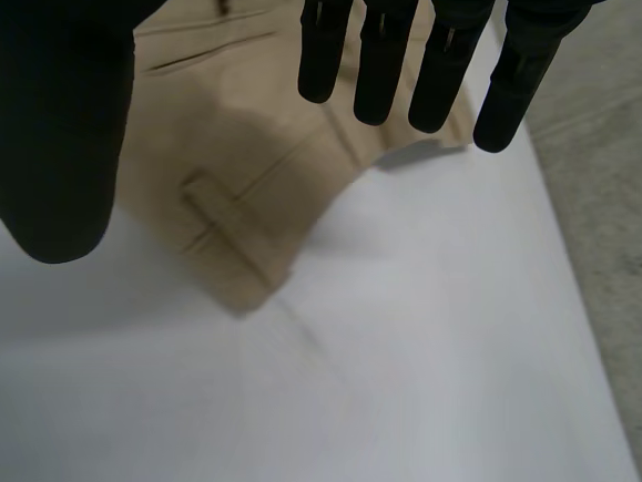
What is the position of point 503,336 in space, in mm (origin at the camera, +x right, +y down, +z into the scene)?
(152, 79, 367)

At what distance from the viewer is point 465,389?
299mm

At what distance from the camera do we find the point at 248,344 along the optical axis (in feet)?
0.63

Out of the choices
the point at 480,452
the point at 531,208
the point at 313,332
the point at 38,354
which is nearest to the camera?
the point at 38,354

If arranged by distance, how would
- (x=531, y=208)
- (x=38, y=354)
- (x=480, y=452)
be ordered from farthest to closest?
(x=531, y=208) > (x=480, y=452) > (x=38, y=354)

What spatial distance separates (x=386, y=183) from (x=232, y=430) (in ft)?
0.64

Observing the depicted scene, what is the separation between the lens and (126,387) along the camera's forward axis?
0.507 ft

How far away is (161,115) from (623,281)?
0.58m

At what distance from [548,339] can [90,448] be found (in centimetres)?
42.6

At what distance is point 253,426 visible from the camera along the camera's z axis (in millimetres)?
182

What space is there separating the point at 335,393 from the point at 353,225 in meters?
0.10

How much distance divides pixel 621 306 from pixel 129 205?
597mm

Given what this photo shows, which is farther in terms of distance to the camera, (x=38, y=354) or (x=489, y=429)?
(x=489, y=429)

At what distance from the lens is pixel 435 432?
0.26 meters

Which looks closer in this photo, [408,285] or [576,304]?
[408,285]

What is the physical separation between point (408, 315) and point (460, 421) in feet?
0.26

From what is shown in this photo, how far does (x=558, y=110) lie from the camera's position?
61.1cm

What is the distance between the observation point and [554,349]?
1.457 ft

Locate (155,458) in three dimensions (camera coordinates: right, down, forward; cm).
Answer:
(-5.9, 7.7, 15.4)

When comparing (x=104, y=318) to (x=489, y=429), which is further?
(x=489, y=429)

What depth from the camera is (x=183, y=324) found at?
175 millimetres

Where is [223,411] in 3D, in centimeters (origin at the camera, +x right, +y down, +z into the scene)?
(-3.9, 6.9, 17.6)

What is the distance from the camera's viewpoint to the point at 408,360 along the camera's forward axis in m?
0.27
